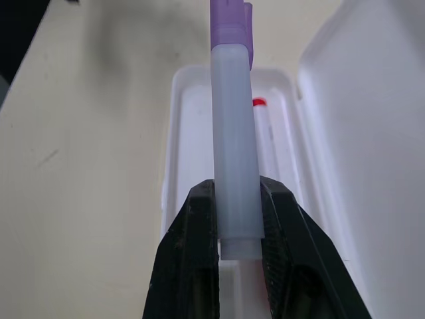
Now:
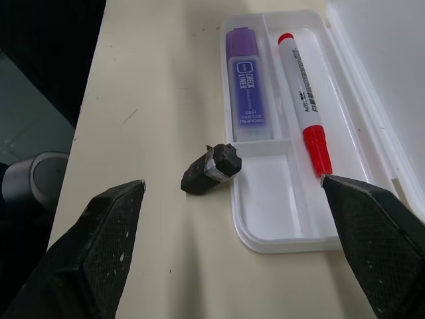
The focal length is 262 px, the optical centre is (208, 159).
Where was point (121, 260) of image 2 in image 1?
on the gripper
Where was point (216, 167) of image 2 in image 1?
moved
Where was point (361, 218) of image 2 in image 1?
on the gripper
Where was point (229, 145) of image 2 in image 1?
moved
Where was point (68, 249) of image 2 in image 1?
on the gripper
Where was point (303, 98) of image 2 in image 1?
moved
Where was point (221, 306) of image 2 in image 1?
out of view
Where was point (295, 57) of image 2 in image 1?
moved
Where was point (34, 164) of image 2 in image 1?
out of view
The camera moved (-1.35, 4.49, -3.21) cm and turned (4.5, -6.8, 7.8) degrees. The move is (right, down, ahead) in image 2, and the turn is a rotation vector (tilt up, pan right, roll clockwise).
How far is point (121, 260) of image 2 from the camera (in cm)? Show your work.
In image 1: it moves with the camera, so can't triangulate
Depth ≈ 7.7 cm
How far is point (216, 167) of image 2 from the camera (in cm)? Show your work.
In image 1: it moved, so can't triangulate
Depth ≈ 16.0 cm
